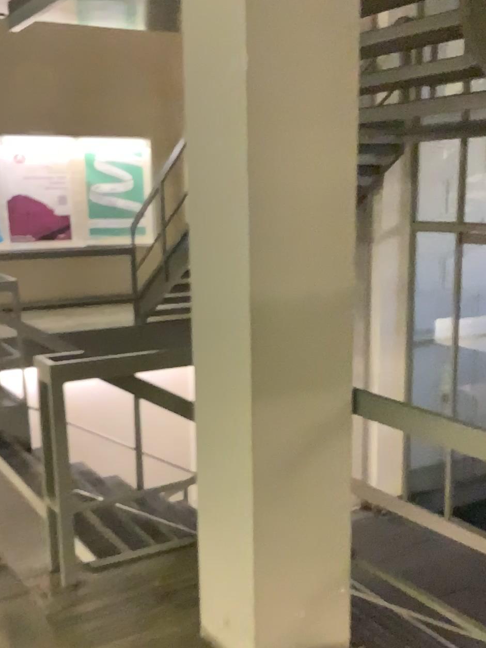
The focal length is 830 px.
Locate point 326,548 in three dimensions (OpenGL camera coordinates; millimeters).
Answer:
(267, -719, -2611)

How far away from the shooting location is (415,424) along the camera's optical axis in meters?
2.37

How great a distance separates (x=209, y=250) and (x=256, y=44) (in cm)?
61

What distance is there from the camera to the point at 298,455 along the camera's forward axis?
2.50 meters

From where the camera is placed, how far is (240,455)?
2477 millimetres

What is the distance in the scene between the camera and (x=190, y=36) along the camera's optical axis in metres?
2.47

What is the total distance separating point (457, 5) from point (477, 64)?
354 mm

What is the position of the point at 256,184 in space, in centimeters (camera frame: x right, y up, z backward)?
(4, 38, -231)

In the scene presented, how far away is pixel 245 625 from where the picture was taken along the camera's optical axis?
258cm

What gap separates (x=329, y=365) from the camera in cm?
252

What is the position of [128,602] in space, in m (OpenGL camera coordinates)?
(-0.43, -1.04, -3.05)

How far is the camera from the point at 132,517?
12.6 ft

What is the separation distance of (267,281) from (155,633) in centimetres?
134

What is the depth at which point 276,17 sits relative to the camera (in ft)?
7.43

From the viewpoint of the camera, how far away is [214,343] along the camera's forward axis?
8.40 ft

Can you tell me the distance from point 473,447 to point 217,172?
3.51ft
